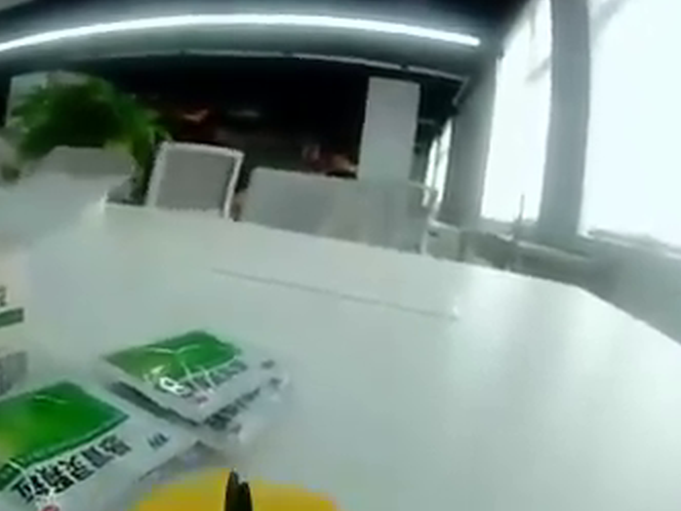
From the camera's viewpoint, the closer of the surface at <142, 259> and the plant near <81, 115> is the surface at <142, 259>.
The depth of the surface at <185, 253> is twenty-three inches.
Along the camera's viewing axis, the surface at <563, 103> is ninety-two inches out.
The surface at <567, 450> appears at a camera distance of eight inches.
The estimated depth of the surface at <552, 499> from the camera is six inches.
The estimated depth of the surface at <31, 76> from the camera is one hundred forty-nine inches.
